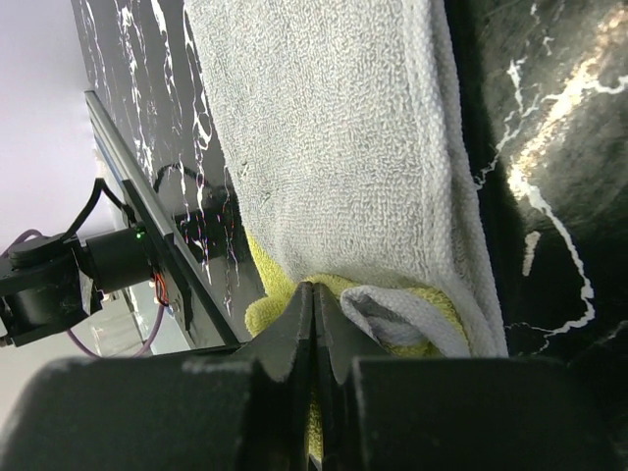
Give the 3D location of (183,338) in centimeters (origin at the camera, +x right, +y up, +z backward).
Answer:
(-16.2, -11.9, -46.2)

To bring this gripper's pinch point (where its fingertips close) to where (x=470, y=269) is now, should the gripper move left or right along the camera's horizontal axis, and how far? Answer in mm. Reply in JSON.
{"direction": "right", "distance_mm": 39}

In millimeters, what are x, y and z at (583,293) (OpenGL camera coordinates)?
(55, -11, -79)

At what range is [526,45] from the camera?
0.075 metres

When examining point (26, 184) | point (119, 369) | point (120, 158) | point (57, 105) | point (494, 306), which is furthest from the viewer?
point (26, 184)

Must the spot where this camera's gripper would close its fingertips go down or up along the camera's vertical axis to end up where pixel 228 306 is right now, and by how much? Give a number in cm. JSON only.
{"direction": "down", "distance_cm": 3.1}

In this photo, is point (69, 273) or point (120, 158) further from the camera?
point (120, 158)

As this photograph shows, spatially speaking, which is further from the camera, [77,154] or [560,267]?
[77,154]

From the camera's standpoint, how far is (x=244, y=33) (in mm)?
144

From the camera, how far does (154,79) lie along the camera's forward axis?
27.5 centimetres

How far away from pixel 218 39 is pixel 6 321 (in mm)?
329

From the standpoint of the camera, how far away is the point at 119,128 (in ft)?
1.419

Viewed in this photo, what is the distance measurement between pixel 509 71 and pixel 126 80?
14.09 inches

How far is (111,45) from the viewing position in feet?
1.160

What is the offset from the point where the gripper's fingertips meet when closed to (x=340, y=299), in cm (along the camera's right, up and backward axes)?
(0.8, 0.2, 3.7)

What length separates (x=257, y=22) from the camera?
136 millimetres

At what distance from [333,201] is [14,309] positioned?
354 millimetres

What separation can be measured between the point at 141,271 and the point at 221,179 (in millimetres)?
240

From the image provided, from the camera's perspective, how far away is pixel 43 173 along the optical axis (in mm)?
623

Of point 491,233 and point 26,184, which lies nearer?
point 491,233

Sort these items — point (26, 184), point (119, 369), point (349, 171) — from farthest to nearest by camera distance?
point (26, 184)
point (349, 171)
point (119, 369)

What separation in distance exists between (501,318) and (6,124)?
27.35 inches

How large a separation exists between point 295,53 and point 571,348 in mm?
112

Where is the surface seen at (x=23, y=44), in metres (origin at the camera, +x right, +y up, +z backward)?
(-0.382, 0.253, -0.493)

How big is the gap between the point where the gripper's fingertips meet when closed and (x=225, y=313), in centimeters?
17.0

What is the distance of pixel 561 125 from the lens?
7.4cm

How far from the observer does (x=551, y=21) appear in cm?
7.0
